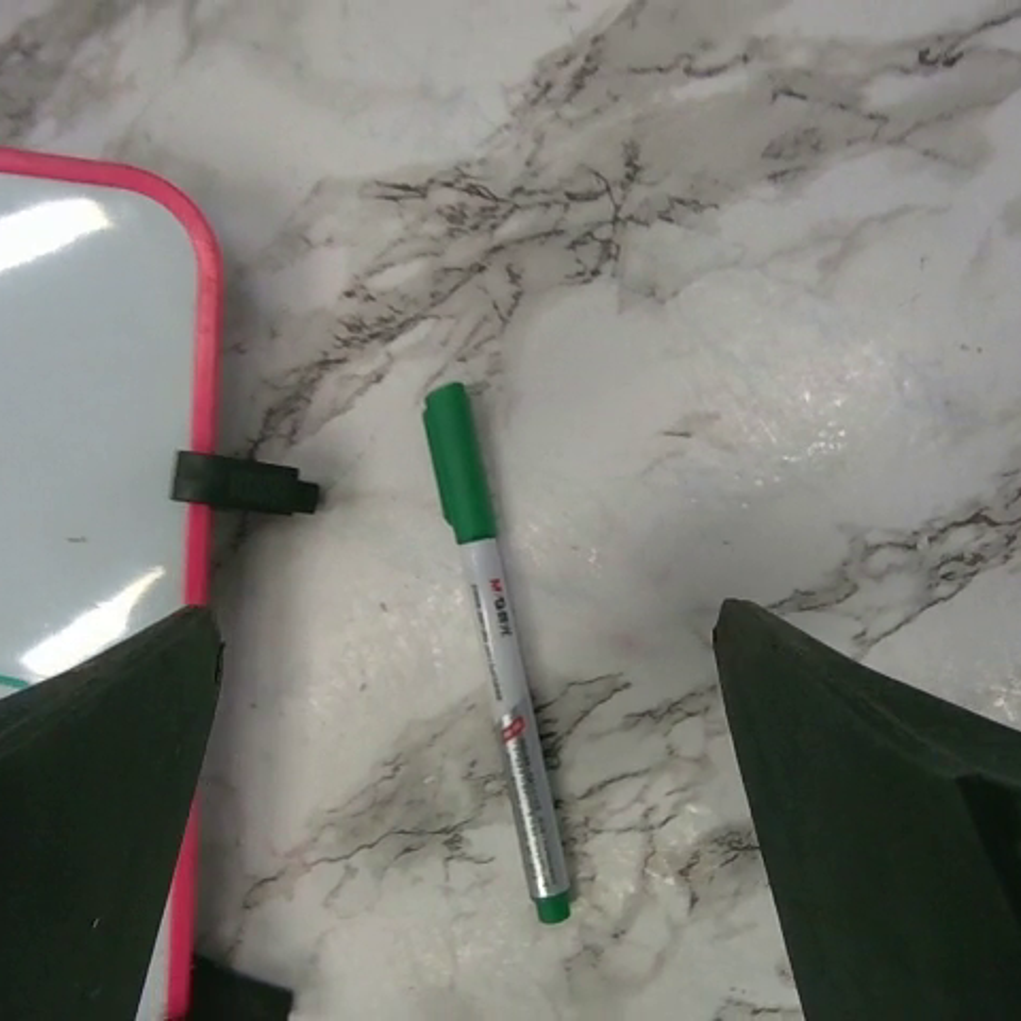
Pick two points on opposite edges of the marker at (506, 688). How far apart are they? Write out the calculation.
True size ≈ 14.3 cm
Endpoints: (441, 387), (557, 922)
Apparent size = sqrt((557 - 441)^2 + (922 - 387)^2) = 547 px
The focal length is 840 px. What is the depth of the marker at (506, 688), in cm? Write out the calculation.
Depth = focal length * true size / apparent size = 840 * 14.3 / 547 = 22.0 cm
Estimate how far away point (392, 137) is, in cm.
23.6
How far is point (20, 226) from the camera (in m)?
0.203
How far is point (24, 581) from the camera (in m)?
0.210
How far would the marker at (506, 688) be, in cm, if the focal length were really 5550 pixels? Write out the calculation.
Depth = focal length * true size / apparent size = 5550 * 14.3 / 547 = 145.1 cm
